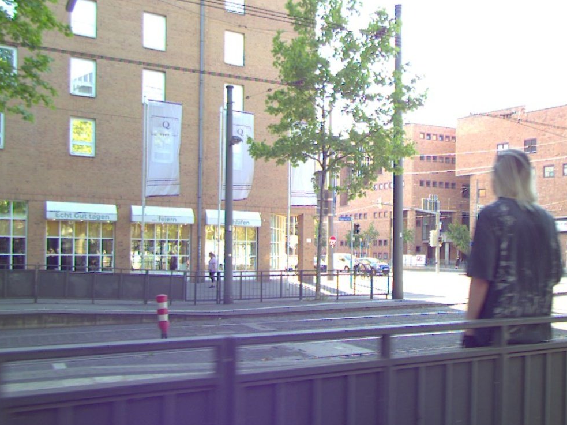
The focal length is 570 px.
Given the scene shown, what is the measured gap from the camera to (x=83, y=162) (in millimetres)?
27771

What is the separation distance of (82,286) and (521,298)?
1454 cm

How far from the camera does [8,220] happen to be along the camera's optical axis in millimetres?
26450

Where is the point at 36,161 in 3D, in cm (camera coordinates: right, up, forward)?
(-1131, 223, 2681)

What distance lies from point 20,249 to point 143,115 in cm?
846

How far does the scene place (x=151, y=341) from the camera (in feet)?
31.6

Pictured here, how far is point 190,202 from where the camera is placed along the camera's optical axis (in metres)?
30.1

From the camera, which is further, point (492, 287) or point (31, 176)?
point (31, 176)

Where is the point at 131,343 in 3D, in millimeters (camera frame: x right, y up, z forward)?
(-2497, -2089, 9396)

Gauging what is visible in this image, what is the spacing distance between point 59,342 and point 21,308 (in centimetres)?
304

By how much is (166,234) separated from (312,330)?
1977 centimetres

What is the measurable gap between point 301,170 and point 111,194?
30.8ft

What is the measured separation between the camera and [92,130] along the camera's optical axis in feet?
92.1

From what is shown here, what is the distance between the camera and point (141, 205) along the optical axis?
28636 millimetres

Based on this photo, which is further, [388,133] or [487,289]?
[388,133]

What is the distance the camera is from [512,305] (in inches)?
109

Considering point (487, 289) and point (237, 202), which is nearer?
point (487, 289)

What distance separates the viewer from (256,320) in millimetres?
12435

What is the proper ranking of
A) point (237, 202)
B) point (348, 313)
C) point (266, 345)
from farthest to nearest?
point (237, 202) → point (348, 313) → point (266, 345)

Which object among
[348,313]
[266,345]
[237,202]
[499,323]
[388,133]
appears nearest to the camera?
[499,323]

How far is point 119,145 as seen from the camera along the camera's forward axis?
28.6m

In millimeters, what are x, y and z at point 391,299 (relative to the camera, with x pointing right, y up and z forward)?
(3178, -2451, 16410)

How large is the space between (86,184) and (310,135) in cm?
1304
